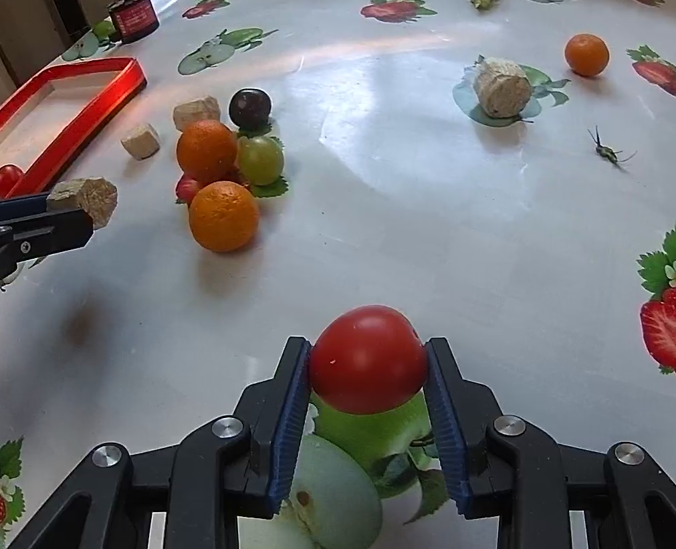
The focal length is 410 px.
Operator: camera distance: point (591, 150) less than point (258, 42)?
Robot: Yes
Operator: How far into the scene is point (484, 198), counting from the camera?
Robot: About 19.8 cm.
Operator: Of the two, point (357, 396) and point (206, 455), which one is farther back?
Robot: Farther: point (357, 396)
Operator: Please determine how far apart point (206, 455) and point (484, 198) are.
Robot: About 17.8 cm.
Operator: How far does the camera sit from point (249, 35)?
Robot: I'd say 35.2 cm.
